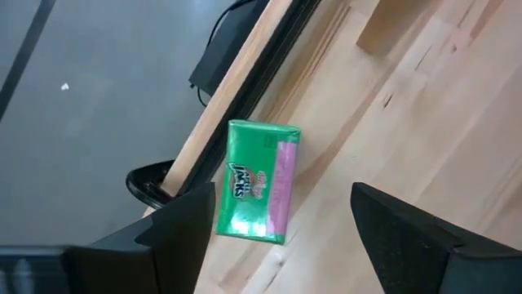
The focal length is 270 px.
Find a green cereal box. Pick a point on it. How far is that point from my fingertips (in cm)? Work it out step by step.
Where the fingertips would meet: at (287, 195), depth ≈ 11.0 cm
Green cereal box: at (262, 144), depth ≈ 15.2 cm
Ahead = object depth − fingertip depth = 15.2 − 11.0 = 4.2 cm
Right of the fingertips ≈ -1.1 cm
Down from the fingertips ≈ -2.2 cm
Distance = √(ahead² + right² + down²) = √(4.2² + (-1.1)² + (-2.2)²) = 4.9 cm
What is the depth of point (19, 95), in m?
1.330
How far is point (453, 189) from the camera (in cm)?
24.9
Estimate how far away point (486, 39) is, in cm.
23.7
